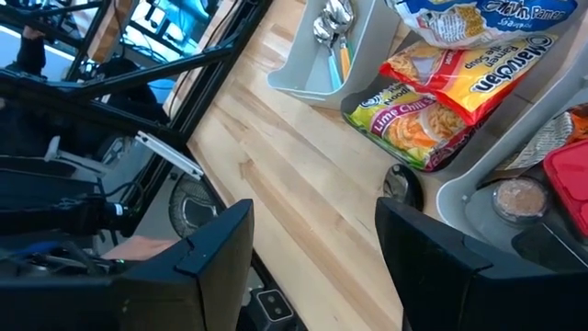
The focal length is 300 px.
The red-lidded container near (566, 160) right of the gripper? Return JSON.
Answer: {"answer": true}
the move, not forward, that aims the claw at the spoon near (323, 32) in centimetres? Return JSON. Positive means right and up.
Answer: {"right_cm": 3.8, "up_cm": 8.2}
Tell me the along-axis distance from the gripper's tips to the spoon near (323, 32). Report lengths in centimetres. Return JSON.
Answer: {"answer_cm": 40.6}
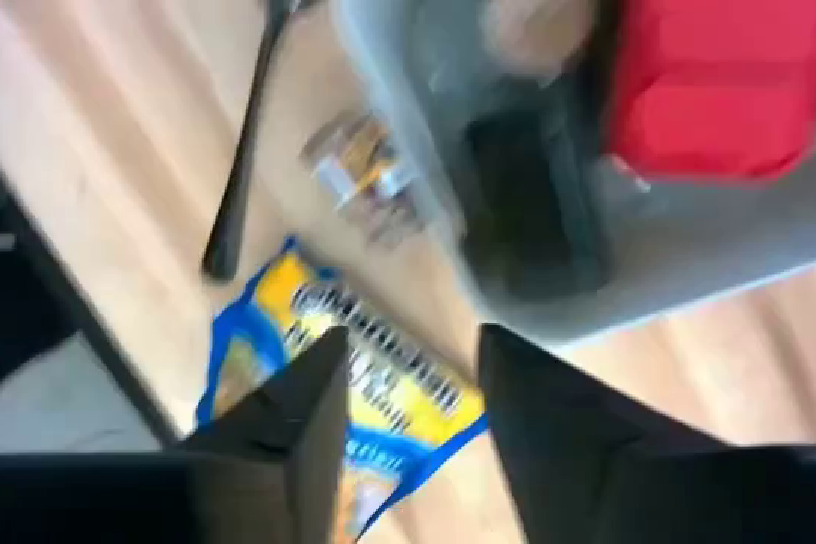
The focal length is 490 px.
The black spoon right of the gripper? Return JSON.
Answer: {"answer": false}
Tell me the along-axis distance from the gripper's tips to the blue-and-yellow food packet. Report lengths in centimetres. Return JSON.
Answer: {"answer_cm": 8.8}
